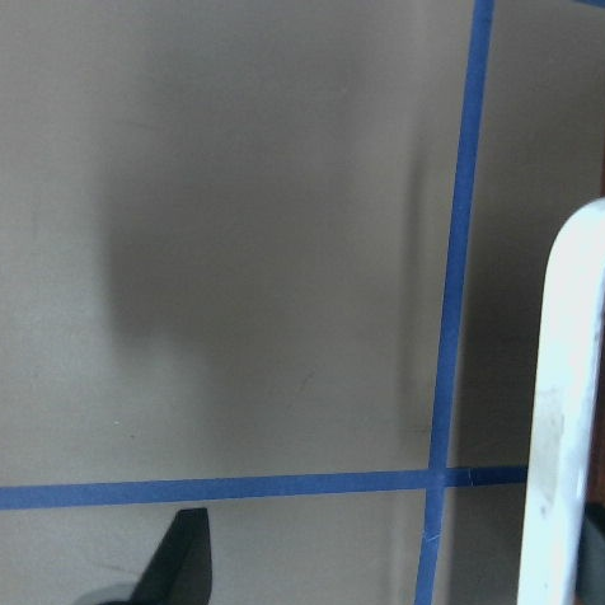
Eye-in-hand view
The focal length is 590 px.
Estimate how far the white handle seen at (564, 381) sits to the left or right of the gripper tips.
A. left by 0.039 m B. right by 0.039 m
B.
